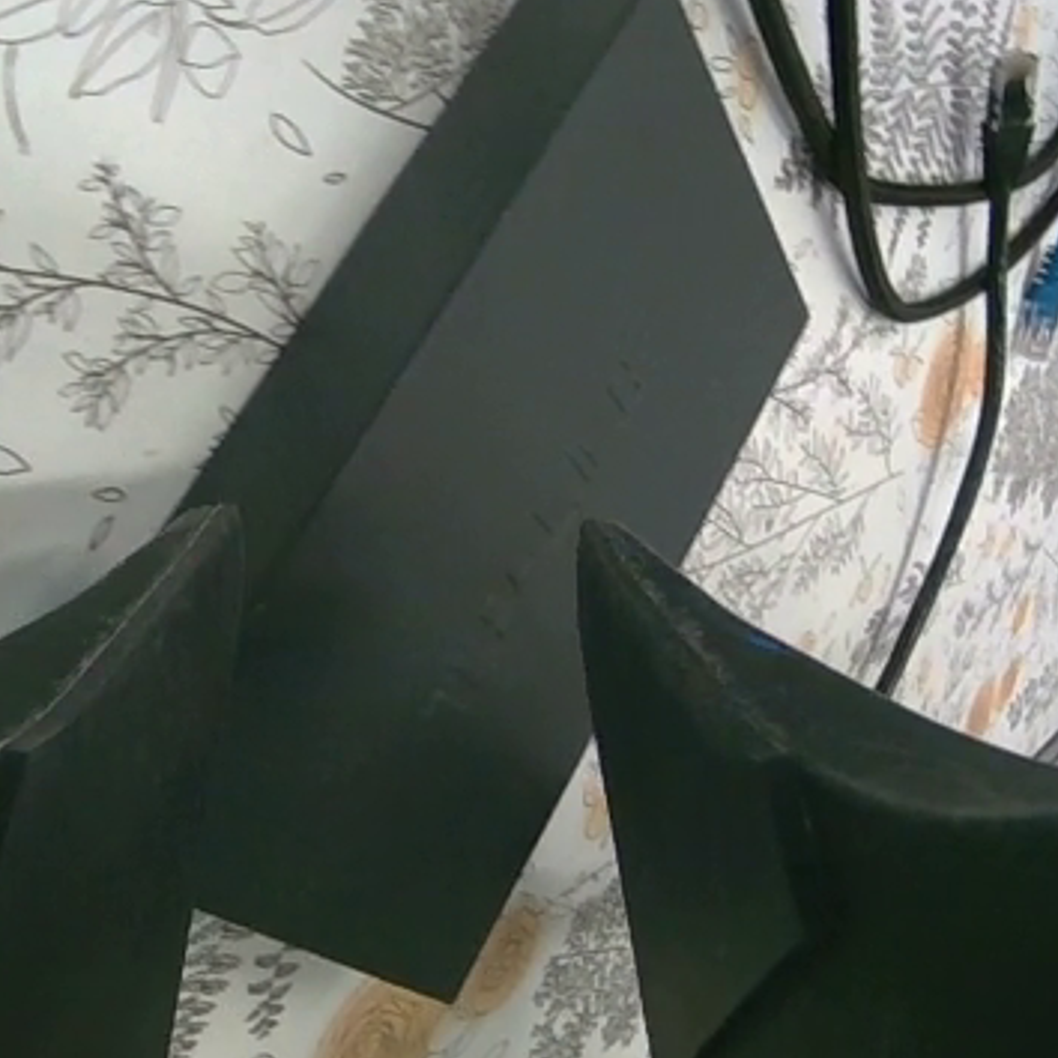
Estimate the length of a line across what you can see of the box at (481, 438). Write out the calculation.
Real size ≈ 15.7 cm
Edge pixels: (230, 921), (692, 33)
Apparent size = sqrt((692 - 230)^2 + (921 - 33)^2) = 1001 px
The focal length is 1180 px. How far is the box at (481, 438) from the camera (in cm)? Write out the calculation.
Depth = focal length * real size / apparent size = 1180 * 15.7 / 1001 = 18.5 cm
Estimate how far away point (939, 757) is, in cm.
7.4
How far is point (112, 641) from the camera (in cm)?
9.8
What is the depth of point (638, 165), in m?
0.195
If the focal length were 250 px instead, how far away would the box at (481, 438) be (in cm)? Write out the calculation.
Depth = focal length * real size / apparent size = 250 * 15.7 / 1001 = 3.9 cm
